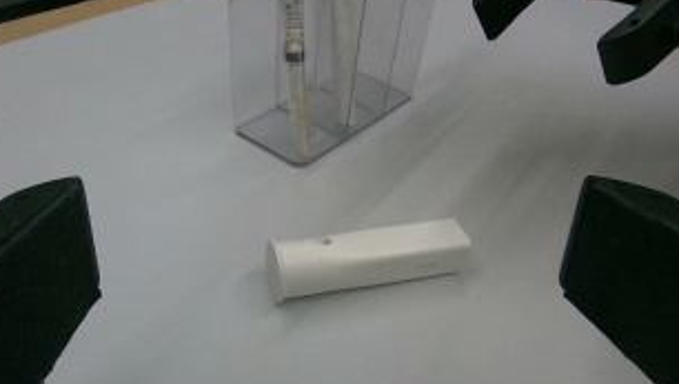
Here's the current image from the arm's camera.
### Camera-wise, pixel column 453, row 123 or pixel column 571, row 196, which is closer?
pixel column 571, row 196

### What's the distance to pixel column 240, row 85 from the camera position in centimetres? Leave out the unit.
27.7

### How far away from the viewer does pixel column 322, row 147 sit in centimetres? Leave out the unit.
29.0

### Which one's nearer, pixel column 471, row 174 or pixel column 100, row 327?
pixel column 100, row 327

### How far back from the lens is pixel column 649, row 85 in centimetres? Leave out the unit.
41.3

